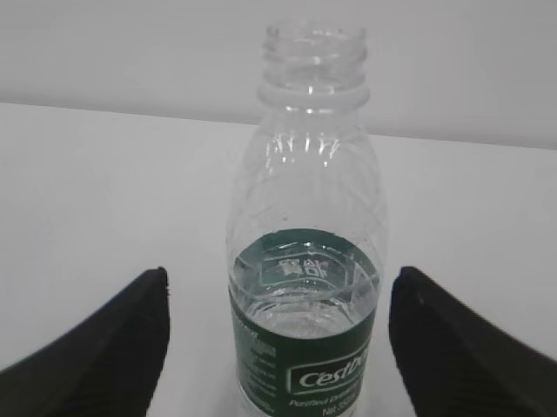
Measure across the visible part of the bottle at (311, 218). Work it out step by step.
Actual size: about 12.1 cm
Endpoints: (229, 218), (385, 218)
Size in the image = 385 - 229 = 156 px
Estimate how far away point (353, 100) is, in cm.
45.3
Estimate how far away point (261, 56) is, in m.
0.445
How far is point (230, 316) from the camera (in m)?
0.254
